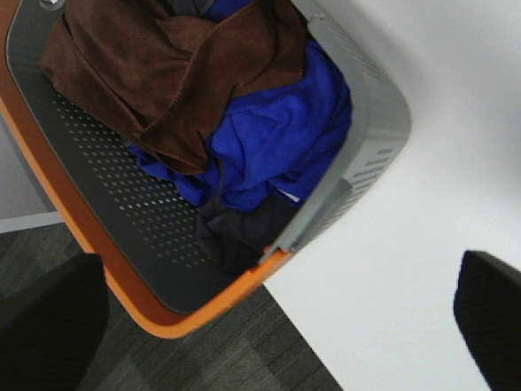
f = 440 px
lateral delta fingertips to the dark brown towel at <169, 64>
Report lengths in mm. Tell me briefly. Answer: Just about 107 millimeters to the left.
lateral delta fingertips to the dark cloth at <240, 232>
Report lengths in mm. Tell me briefly. Answer: Just about 37 millimeters to the left.
lateral delta fingertips to the blue cloth at <283, 144>
Report lengths in mm. Tell me briefly. Answer: Just about 6 millimeters to the right.
